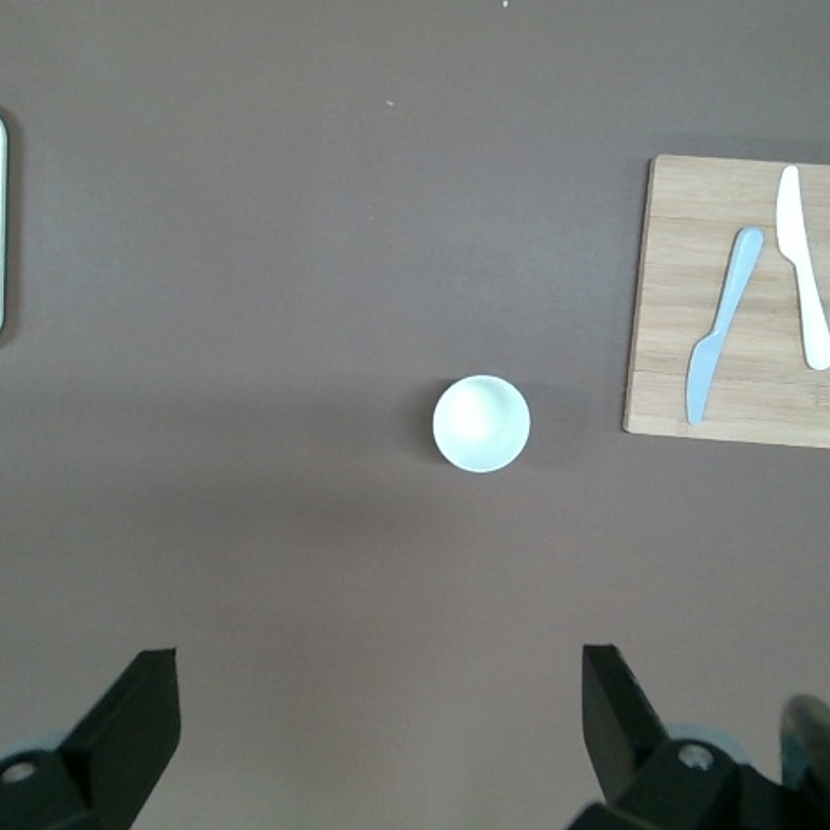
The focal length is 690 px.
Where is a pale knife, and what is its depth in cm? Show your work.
Position in the image: (788, 206)
Edges: (782, 177), (820, 368)
Span in the image = √((820 - 782)² + (368 - 177)²) = 195 px
True span ≈ 16.8 cm
Distance = focal length × true span / span in the image = 690 × 16.8 / 195 = 59.4 cm
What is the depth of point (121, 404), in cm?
62.8
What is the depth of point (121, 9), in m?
0.587
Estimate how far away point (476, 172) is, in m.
0.595
